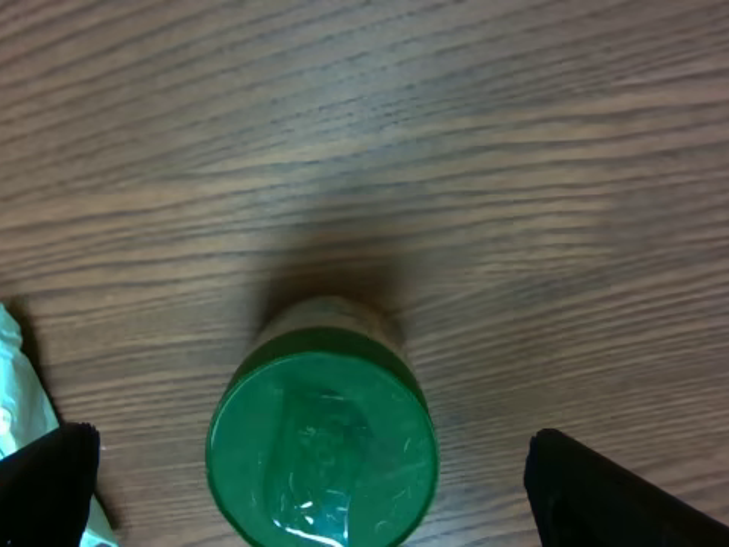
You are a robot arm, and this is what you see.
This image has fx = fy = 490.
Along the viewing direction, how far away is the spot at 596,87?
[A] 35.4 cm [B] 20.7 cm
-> [B] 20.7 cm
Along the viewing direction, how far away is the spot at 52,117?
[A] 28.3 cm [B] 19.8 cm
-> [B] 19.8 cm
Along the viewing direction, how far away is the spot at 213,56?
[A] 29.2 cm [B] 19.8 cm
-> [B] 19.8 cm
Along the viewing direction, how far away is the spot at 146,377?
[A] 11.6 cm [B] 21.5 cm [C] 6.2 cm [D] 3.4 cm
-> [B] 21.5 cm
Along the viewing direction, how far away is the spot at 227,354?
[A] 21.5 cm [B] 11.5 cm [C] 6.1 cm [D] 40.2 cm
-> [A] 21.5 cm
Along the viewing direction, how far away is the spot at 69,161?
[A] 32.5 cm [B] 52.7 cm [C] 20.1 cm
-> [C] 20.1 cm
